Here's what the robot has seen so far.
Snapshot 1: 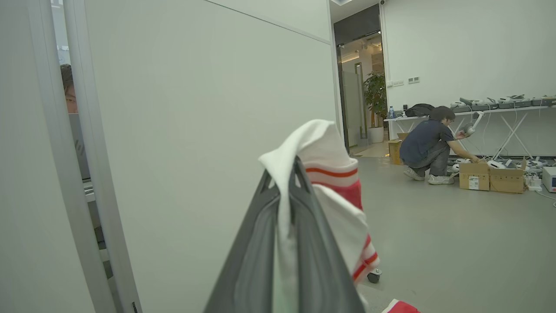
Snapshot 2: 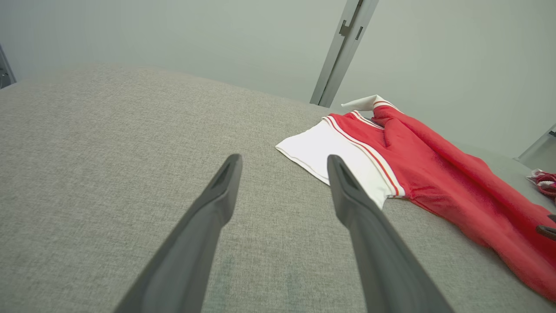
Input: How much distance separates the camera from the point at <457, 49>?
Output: Roughly 62.4 cm.
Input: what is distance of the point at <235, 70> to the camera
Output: The camera is 64.0 cm from the point at <235, 70>.
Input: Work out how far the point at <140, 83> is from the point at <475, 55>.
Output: I get 91.5 cm.
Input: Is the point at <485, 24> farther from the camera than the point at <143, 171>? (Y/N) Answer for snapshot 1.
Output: Y
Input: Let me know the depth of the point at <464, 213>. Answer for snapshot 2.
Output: The point at <464, 213> sits about 21.8 cm away.
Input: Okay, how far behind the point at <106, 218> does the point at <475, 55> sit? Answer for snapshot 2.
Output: 48.7 cm.
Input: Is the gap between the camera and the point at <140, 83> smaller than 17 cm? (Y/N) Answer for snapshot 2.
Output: N
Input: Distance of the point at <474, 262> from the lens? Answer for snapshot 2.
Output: Somewhere near 19.9 cm.
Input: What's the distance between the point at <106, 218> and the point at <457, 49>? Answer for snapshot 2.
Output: ~90.3 cm
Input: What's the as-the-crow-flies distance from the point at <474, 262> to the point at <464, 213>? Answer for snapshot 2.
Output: They're about 4.8 cm apart.
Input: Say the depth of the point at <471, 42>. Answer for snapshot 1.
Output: I'd estimate 293.1 cm.
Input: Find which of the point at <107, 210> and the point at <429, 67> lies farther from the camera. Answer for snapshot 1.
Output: The point at <429, 67> sits farther back.
